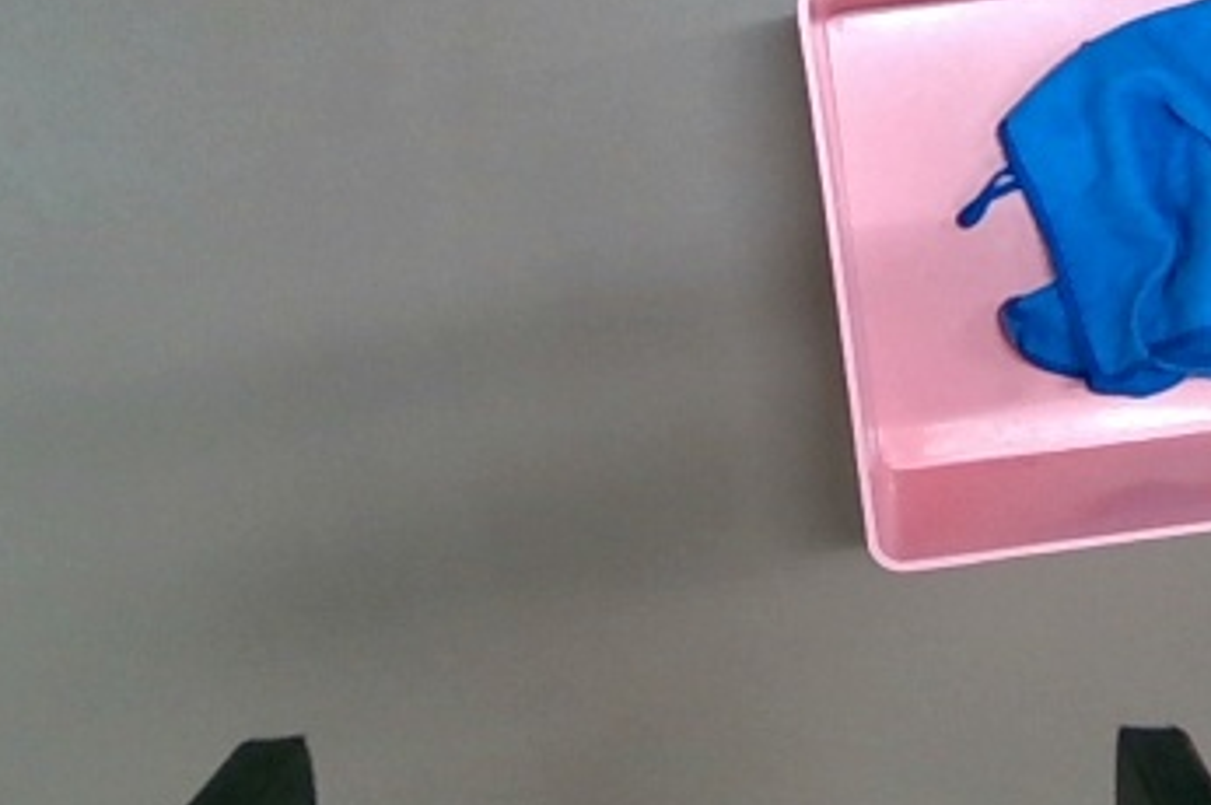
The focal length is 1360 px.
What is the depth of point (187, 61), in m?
0.612
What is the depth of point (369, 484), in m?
0.642
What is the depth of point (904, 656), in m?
0.654
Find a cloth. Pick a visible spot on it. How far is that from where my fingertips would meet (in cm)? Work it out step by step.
Where the fingertips would meet: pixel (717, 757), depth ≈ 16.4 cm
Cloth: pixel (1142, 145), depth ≈ 59.0 cm
Forward = object depth − fingertip depth = 59.0 − 16.4 = 42.6 cm
Right of the fingertips ≈ 15.7 cm
Down from the fingertips ≈ -11.2 cm
Total distance = √(forward² + right² + down²) = √(42.6² + 15.7² + (-11.2)²) = 46.8 cm
